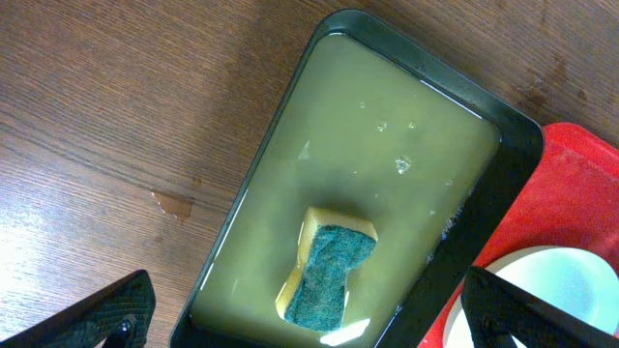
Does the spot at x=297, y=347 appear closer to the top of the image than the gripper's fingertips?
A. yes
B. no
B

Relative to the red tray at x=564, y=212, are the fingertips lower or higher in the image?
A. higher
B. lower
B

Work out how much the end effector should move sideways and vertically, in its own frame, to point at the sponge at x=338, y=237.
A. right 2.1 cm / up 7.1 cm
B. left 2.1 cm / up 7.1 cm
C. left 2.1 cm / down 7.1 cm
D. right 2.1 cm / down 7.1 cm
D

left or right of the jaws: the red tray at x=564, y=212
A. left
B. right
B

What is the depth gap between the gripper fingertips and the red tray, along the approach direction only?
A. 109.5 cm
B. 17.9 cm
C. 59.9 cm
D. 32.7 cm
B

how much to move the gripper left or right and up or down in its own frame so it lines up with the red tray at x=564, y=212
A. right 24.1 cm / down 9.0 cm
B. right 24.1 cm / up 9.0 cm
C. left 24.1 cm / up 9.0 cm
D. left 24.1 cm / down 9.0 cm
A

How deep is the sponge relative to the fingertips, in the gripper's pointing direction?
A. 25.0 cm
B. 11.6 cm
B

